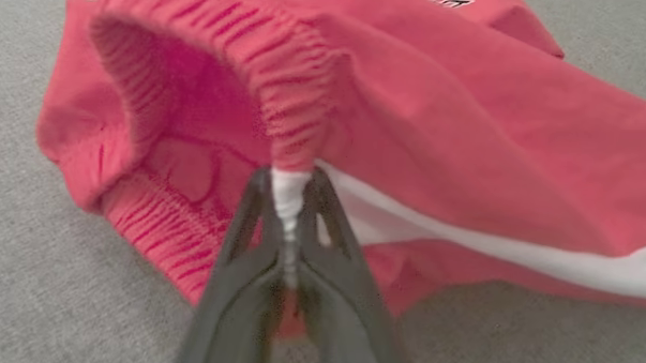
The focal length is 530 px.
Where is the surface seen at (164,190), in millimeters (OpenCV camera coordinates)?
(-40, 2, 132)

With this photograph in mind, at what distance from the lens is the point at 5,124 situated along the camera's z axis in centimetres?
20.0

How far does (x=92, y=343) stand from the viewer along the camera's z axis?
5.88 inches

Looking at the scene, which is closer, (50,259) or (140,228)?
(140,228)

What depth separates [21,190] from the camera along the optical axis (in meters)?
0.18

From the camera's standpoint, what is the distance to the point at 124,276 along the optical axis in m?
0.16

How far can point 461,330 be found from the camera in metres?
0.17

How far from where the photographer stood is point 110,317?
0.15 meters

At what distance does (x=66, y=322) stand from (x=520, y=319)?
138 mm

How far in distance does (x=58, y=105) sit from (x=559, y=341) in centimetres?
16.7

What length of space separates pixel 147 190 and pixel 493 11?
0.16 meters

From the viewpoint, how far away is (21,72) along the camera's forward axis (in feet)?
0.74

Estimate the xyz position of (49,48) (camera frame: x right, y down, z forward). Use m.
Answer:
(-0.134, -0.064, 0.240)

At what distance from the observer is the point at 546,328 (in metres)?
0.18

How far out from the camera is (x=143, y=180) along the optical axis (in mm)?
135

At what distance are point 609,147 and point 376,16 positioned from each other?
0.262 feet

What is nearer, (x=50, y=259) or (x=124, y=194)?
(x=124, y=194)

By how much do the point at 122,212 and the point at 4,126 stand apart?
4.04 inches

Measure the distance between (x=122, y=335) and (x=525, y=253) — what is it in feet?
0.36

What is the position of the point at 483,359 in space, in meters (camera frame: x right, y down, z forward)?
(0.047, 0.052, 0.169)
